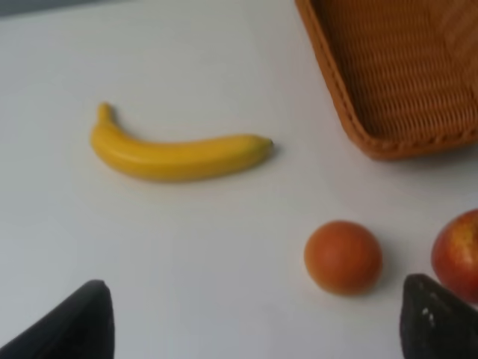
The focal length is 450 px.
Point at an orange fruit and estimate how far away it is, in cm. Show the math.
Position in the image: (343, 256)
Opposite edges: (304, 258), (382, 258)
Apparent size = 382 − 304 = 78 px
Physical size ≈ 6.5 cm
Distance = focal length × physical size ÷ apparent size = 450 × 6.5 ÷ 78 = 37.5 cm
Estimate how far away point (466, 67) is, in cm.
49.5
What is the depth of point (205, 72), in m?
0.521
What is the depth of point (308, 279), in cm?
41.1
